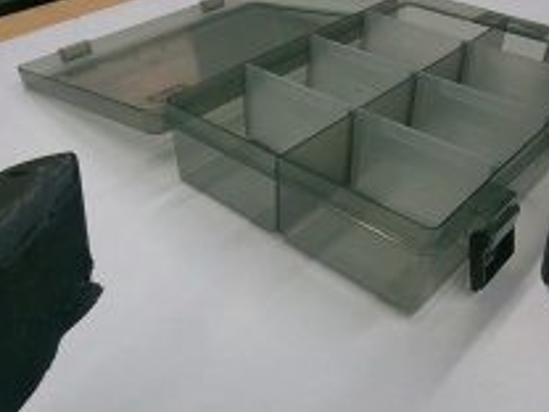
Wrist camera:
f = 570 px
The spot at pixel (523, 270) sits 22.2 cm from the camera.
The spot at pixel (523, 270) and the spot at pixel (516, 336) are 3.5 cm apart.
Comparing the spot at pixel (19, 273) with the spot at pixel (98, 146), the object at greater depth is the spot at pixel (98, 146).
